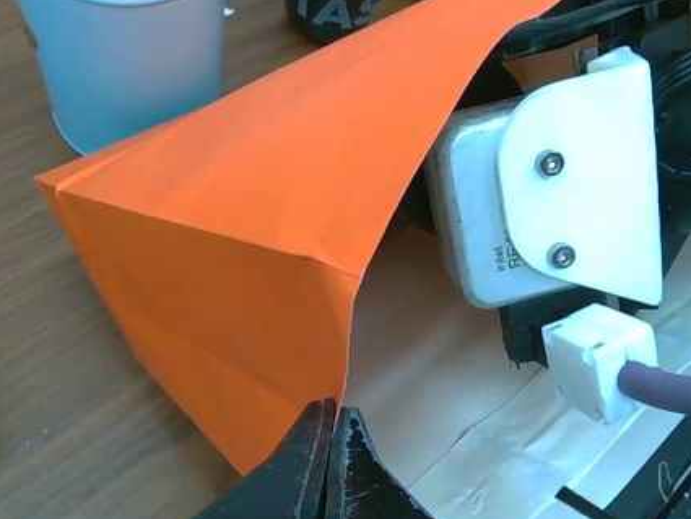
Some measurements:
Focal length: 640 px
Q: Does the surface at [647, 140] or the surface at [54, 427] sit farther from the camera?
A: The surface at [54, 427].
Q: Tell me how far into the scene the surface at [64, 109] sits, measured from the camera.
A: Approximately 38.7 centimeters.
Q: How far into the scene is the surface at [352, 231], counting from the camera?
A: Approximately 12.9 centimeters.
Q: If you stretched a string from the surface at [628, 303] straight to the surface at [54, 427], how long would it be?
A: Approximately 30.9 centimeters.
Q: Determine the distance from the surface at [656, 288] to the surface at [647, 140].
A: Approximately 3.2 centimeters.
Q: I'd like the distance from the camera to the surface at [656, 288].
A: Approximately 13.5 centimeters.
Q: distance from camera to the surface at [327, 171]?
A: Approximately 14.3 centimeters.
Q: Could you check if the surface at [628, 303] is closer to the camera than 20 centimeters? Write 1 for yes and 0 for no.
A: 1
